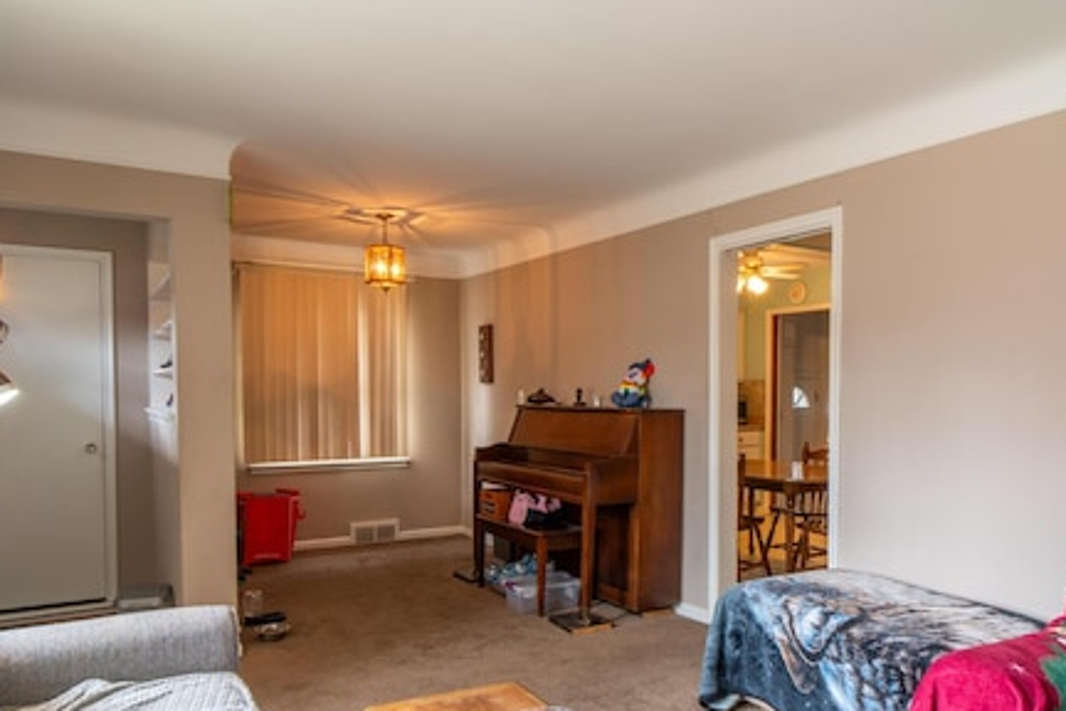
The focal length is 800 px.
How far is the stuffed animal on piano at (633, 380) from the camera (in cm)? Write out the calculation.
Edges: (637, 361), (637, 409)
Real size ≈ 28.6 cm
Size in pixels = 409 - 361 = 48 px
Distance = focal length * real size / size in pixels = 800 * 28.6 / 48 = 476.7 cm
